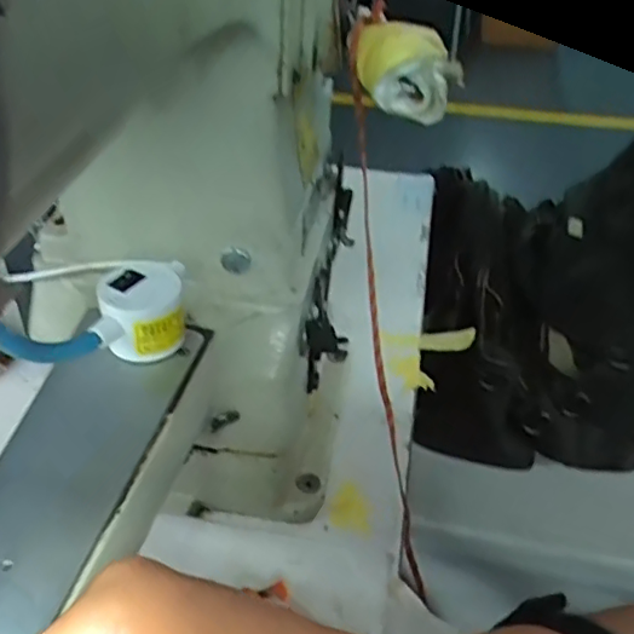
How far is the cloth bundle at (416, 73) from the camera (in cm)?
27.8
